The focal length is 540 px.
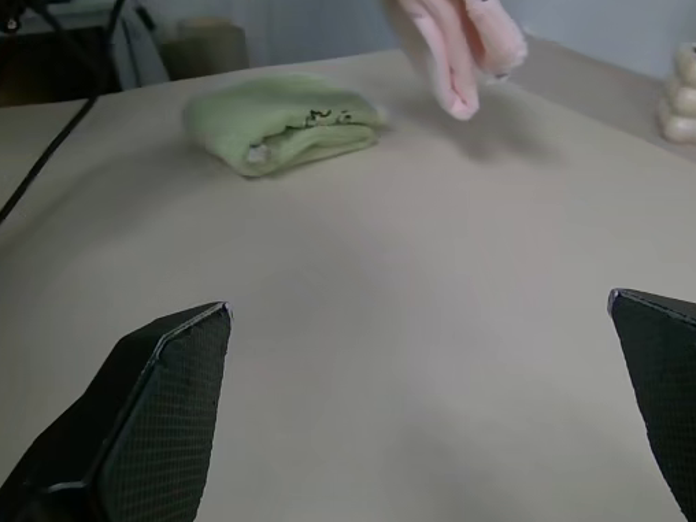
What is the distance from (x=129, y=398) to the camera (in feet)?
0.211

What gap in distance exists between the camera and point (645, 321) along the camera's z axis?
87 millimetres

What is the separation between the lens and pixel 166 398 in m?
0.071

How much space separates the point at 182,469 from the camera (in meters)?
0.074

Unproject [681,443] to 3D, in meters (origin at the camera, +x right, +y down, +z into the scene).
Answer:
(0.049, 0.027, 0.076)

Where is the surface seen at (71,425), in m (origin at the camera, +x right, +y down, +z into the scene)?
(-0.031, 0.019, 0.061)

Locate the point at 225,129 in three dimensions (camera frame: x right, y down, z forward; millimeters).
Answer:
(-104, -112, 469)

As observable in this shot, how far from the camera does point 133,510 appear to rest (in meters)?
0.061

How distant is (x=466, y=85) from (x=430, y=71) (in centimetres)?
3.2

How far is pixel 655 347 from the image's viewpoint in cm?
8.4

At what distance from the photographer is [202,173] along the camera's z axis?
48.3 cm

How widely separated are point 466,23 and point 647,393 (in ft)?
1.321

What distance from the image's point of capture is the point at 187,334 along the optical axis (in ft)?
0.265

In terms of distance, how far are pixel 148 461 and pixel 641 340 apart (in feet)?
0.256

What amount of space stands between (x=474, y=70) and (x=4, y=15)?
0.326 meters

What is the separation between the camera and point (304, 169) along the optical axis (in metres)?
0.489

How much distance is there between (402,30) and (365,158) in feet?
0.372
